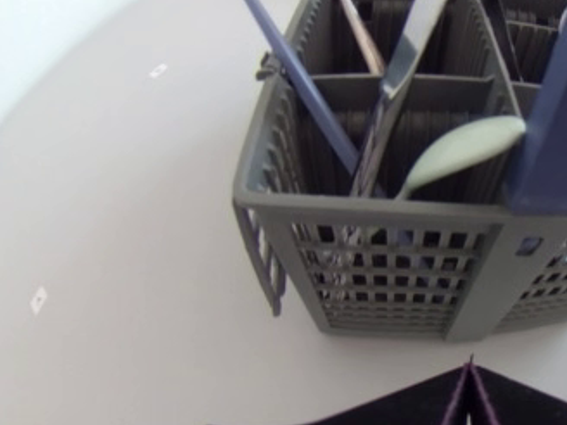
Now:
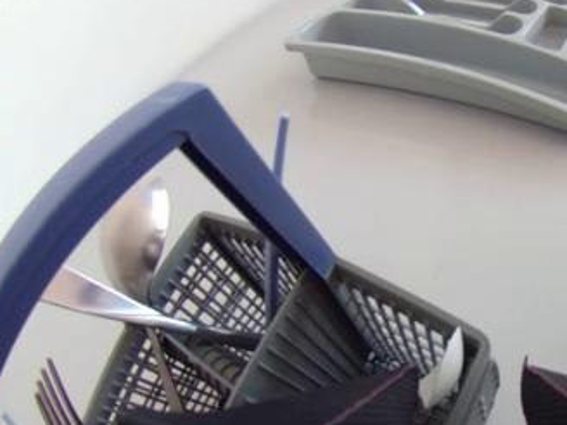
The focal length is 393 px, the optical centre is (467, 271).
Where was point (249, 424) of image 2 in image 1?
on the gripper
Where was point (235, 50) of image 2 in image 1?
out of view
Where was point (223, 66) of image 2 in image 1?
out of view
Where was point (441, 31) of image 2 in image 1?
out of view
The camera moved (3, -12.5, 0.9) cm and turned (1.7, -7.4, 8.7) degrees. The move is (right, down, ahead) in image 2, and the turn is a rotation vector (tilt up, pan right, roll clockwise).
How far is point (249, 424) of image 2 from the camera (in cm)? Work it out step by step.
Same point in image 1: it moves with the camera, so can't triangulate
Depth ≈ 5.2 cm
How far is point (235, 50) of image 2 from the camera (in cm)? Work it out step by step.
Same point in image 1: out of view, so can't triangulate
Depth ≈ 45.7 cm
